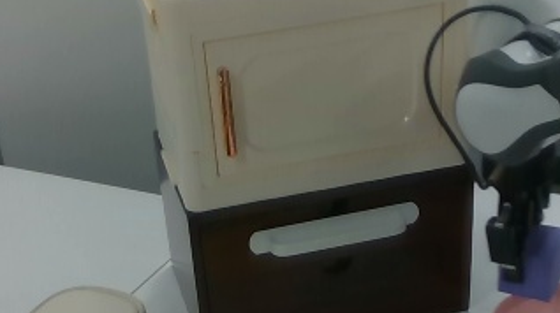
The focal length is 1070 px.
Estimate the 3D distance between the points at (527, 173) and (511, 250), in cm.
8.6
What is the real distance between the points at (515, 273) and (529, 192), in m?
0.091
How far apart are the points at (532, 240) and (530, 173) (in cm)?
14.3
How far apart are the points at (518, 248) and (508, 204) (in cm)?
5.6
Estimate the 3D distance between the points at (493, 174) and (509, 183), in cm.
1.9
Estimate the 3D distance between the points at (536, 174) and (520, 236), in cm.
7.8
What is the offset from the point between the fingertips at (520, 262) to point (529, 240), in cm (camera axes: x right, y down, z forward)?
1.2, -2.6, 0.9
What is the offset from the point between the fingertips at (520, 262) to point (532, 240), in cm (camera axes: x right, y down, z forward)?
1.6, -2.6, 0.6
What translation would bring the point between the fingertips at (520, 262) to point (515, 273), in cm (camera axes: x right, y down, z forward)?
-1.5, 1.3, -3.7
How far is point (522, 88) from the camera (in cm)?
89.0
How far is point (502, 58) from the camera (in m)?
0.921
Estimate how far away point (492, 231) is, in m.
1.121
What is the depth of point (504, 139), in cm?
92.8
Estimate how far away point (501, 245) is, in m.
1.132
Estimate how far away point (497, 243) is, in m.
1.132
